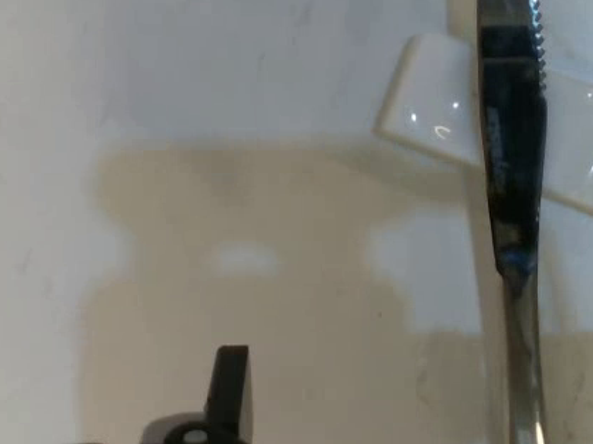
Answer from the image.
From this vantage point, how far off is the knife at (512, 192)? 24.3 centimetres.
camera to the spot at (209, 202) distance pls 26.9 centimetres.
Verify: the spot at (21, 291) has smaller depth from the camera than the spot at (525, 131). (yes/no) No.
